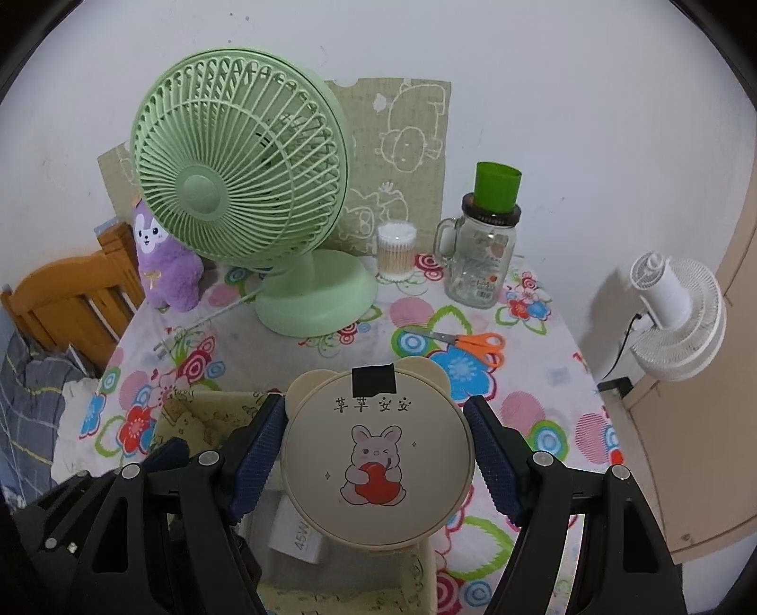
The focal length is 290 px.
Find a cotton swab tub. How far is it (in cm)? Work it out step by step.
Pixel: (396, 250)
Opposite edges: (396, 280), (397, 220)
Apparent span = √((397 - 396)² + (280 - 220)²) = 60 px
Real span ≈ 8.8 cm
Distance = focal length × real span / apparent span = 290 × 8.8 / 60 = 42.5 cm
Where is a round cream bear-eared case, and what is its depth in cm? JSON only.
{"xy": [375, 461], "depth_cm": 9.9}
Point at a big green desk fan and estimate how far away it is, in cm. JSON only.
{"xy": [246, 188], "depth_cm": 17.7}
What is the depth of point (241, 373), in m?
0.32
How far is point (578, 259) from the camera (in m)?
0.51
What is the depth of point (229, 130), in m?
0.14
